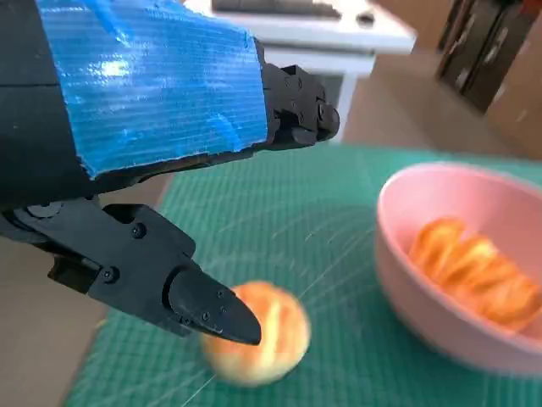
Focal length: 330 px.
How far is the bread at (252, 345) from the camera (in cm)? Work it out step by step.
Physical span ≈ 7.4 cm
Endpoints: (228, 381), (287, 293)
Apparent span = √((287 - 228)² + (381 - 293)²) = 106 px
Depth = focal length × physical span / apparent span = 330 × 7.4 / 106 = 23.0 cm
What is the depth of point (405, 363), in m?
0.265
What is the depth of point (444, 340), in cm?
22.0
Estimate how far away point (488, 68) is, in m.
2.349
